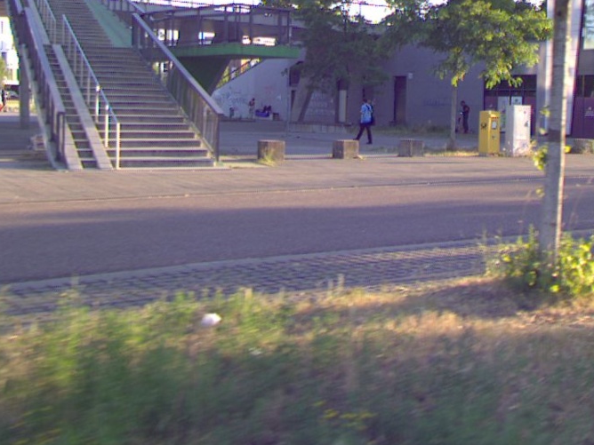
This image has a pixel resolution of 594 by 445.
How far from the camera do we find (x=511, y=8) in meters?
29.5

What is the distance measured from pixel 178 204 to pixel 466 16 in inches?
622

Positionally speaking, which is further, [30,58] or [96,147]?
[30,58]

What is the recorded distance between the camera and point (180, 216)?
1231 centimetres

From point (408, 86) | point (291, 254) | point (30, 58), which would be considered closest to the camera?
point (291, 254)

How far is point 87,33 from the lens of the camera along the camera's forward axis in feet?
109

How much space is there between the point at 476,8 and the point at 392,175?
1037 cm

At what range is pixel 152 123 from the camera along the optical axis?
2161 cm

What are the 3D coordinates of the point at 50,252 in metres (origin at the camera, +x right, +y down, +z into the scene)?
(-2.59, 0.29, 9.42)

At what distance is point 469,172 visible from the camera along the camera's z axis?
19357mm

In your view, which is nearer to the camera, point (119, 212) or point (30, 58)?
point (119, 212)

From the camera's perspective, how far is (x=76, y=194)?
14.1 meters

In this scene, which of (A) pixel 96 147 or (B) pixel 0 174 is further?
(A) pixel 96 147

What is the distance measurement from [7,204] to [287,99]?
52.6m

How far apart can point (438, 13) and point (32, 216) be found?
707 inches

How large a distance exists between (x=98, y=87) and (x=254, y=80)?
4476 cm

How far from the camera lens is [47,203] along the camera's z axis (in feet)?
42.5

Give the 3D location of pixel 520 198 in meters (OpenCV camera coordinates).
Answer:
(3.96, -0.42, 15.60)

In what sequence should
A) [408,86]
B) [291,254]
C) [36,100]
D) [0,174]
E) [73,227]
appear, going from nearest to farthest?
[291,254]
[73,227]
[0,174]
[36,100]
[408,86]

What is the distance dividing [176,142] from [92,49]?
8.85 metres

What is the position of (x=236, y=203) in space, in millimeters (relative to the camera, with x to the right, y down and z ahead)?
(-935, -281, 13626)

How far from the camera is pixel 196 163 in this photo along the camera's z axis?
1929 centimetres

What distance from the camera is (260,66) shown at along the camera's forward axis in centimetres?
6731
